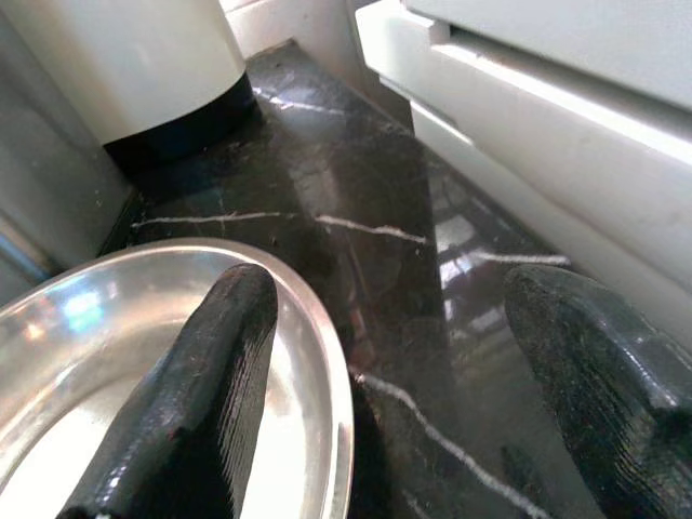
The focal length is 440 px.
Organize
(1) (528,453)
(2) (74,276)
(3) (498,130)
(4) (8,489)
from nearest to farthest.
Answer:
1. (1) (528,453)
2. (4) (8,489)
3. (2) (74,276)
4. (3) (498,130)

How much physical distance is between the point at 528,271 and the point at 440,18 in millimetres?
234

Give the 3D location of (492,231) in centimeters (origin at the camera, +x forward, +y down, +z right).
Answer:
(20.2, -1.0, 6.9)

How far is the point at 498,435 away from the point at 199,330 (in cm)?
11.0

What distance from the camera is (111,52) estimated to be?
0.282m

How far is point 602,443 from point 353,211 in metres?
0.182

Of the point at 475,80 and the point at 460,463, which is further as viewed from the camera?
the point at 475,80

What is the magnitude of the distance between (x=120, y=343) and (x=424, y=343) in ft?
0.454

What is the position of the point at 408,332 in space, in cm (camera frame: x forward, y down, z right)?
(17.4, 3.2, 2.5)

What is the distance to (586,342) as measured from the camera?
0.071 meters

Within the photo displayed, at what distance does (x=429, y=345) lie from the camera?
0.549ft

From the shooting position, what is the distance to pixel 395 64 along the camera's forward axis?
34.5cm

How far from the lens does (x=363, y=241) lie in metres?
0.219

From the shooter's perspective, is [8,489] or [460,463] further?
[8,489]

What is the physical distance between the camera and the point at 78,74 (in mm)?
282

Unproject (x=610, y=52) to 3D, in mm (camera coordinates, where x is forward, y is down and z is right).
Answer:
(174, -81, 108)

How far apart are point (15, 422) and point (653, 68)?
29.5 cm

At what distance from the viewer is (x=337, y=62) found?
512mm

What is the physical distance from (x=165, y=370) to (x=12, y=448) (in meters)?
0.171

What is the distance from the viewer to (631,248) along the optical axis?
201 mm

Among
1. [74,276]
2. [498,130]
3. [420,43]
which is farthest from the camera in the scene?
[420,43]

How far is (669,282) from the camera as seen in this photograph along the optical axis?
0.623 ft

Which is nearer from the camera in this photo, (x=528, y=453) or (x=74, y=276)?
(x=528, y=453)
